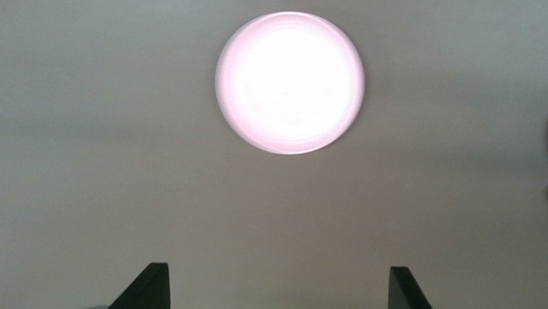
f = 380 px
> From the wrist camera view, how far is the pink plate from the fingertips? Reply in plain English.
That's about 406 millimetres.
